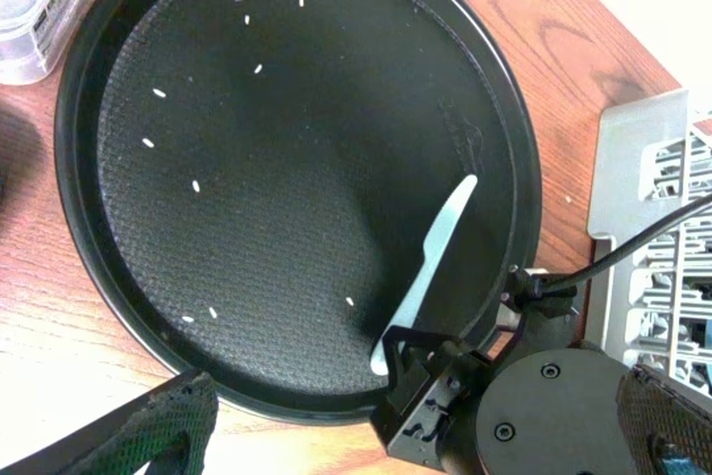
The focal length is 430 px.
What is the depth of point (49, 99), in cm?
23.0
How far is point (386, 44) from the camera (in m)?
0.34
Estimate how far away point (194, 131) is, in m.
0.27
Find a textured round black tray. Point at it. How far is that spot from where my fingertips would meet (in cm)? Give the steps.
Where the fingertips would meet: at (414, 390), depth ≈ 9.5 cm
Textured round black tray: at (326, 107), depth ≈ 31.5 cm
Ahead = object depth - fingertip depth = 31.5 - 9.5 = 22.0 cm
Right of the fingertips ≈ -6.7 cm
Down from the fingertips ≈ -13.0 cm
Distance = √(ahead² + right² + down²) = √(22.0² + (-6.7)² + (-13.0)²) = 26.4 cm
